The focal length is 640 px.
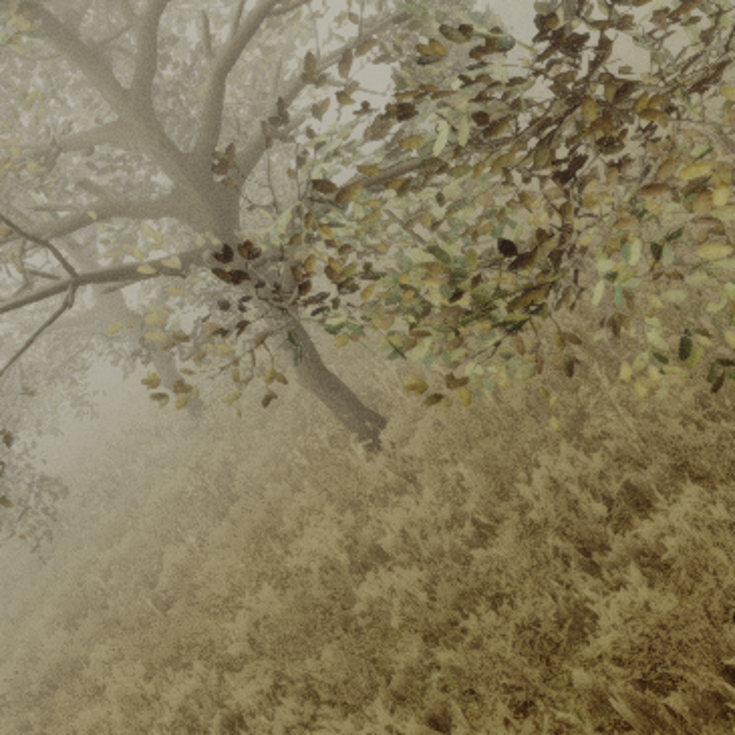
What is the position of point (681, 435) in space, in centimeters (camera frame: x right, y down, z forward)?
(195, 41, 444)

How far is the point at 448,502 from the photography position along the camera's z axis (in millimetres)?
5511

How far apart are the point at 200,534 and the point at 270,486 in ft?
5.76

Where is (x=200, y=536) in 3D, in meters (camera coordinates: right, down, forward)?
(-2.30, 2.26, 8.61)

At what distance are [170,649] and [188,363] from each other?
13619 millimetres

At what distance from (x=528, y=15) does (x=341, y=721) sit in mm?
26287

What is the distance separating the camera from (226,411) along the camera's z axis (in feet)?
37.7

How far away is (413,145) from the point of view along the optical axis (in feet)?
11.2

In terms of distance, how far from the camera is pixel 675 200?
11.0 feet

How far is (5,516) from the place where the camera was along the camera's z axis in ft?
34.8

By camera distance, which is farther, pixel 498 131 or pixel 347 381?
pixel 347 381

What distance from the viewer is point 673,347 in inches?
215

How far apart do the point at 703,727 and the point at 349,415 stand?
15.1 feet

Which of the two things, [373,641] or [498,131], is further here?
[373,641]

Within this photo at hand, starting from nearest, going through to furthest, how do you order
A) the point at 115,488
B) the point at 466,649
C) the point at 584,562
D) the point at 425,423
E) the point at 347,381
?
the point at 466,649 < the point at 584,562 < the point at 425,423 < the point at 347,381 < the point at 115,488

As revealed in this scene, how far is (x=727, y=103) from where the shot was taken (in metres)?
3.31

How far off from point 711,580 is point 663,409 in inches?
57.8

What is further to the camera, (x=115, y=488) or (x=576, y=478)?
(x=115, y=488)

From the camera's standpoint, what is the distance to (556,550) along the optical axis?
4615 millimetres

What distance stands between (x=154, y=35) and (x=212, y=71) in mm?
684

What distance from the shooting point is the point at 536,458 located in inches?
199

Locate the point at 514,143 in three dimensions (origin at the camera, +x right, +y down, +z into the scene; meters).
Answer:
(0.77, -1.22, 3.56)

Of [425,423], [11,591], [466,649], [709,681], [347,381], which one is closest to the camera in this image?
[709,681]
